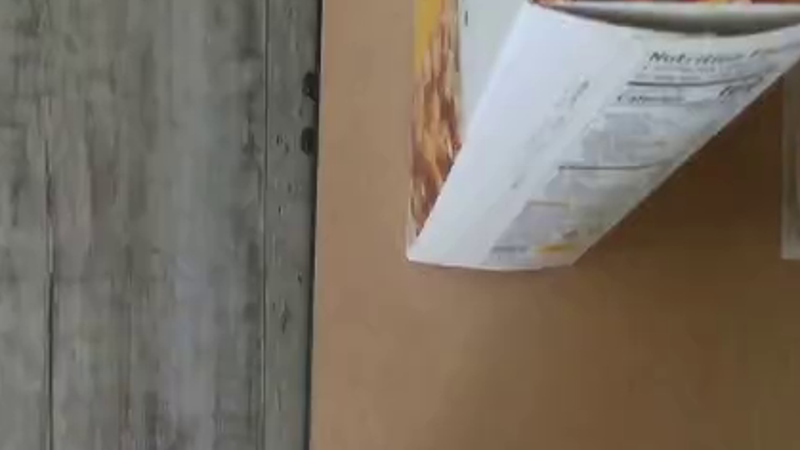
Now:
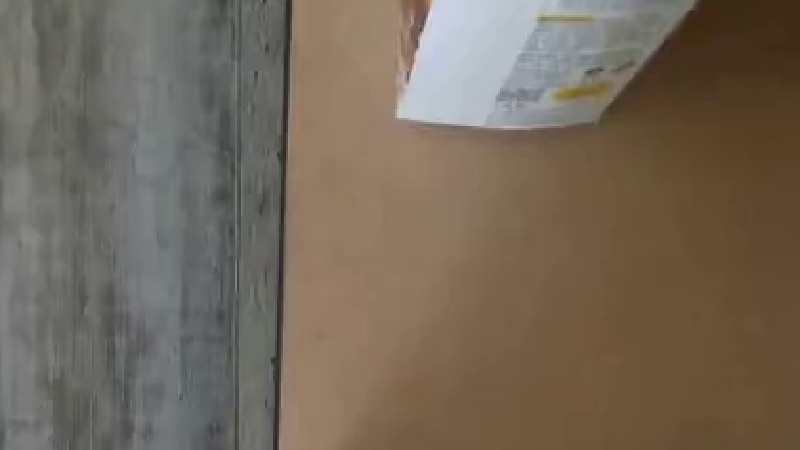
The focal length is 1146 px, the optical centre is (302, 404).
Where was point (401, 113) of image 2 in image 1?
[411, 256]
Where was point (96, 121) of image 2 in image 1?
[141, 249]
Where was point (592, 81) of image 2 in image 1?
[569, 240]
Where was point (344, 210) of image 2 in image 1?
[362, 337]
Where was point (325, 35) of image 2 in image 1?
[346, 190]
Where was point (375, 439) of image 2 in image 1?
out of view
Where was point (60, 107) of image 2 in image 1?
[109, 238]
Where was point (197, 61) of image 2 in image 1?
[229, 199]
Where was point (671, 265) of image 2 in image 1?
[638, 385]
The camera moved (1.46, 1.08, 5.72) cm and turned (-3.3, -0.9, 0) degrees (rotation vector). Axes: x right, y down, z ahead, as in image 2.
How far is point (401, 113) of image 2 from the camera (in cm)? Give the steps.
In image 1: (411, 256)
Lens distortion: small
With the camera's turn undone = (411, 256) rotated by (3.3, 0.9, 0) degrees = (430, 188)
Disparity in y = 188 − 113 = 75 px
Pixels from centre = 188 − 404 = -216 px
Depth = (focal length × move down − pixels from centre × move ahead) / disparity = (1146 × 1.08 − (-216) × 5.72) / 75 = (1237.68 − (-1235.52)) / 75 = 2473.2 / 75 = 33.0 cm
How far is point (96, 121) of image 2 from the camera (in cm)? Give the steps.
In image 1: (141, 249)
Lens distortion: small
With the camera's turn undone = (141, 249) rotated by (3.3, 0.9, 0) degrees = (158, 182)
Disparity in x = 158 − 96 = 62 px
Pixels from centre = 158 − 302 = -144 px
Depth = (focal length × move right − pixels from centre × move ahead) / disparity = (1146 × 1.46 − (-144) × 5.72) / 62 = (1673.16 − (-823.68)) / 62 = 2496.84 / 62 = 40.3 cm
